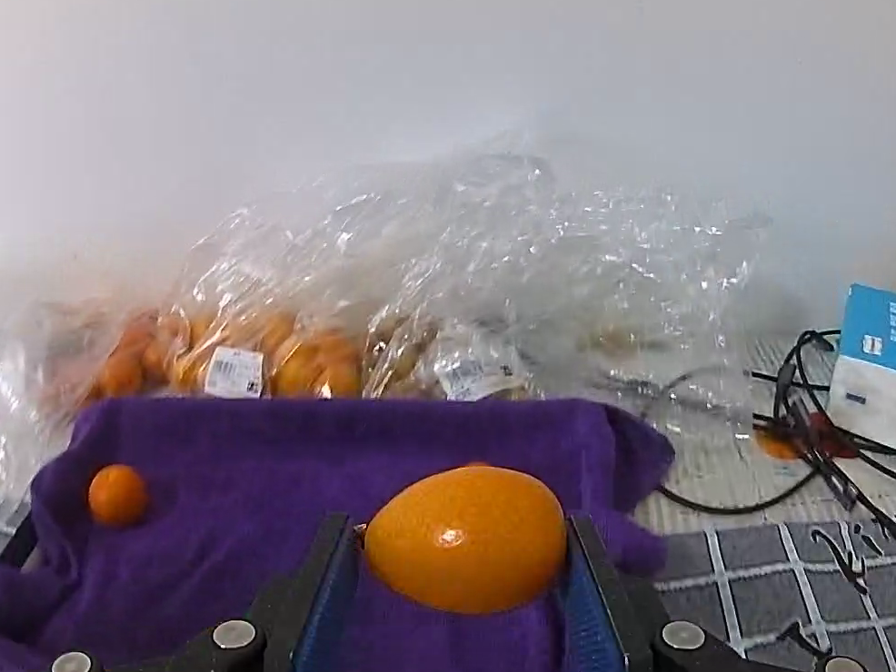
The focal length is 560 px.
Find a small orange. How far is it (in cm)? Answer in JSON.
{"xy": [118, 493], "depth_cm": 29.3}
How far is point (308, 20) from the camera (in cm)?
31.9
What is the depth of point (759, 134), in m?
0.338
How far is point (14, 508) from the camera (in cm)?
29.9
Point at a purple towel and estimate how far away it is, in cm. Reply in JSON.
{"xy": [266, 496], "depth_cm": 31.9}
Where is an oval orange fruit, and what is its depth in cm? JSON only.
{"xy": [466, 548], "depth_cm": 10.2}
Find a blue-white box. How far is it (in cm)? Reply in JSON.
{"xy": [889, 380], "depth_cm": 29.1}
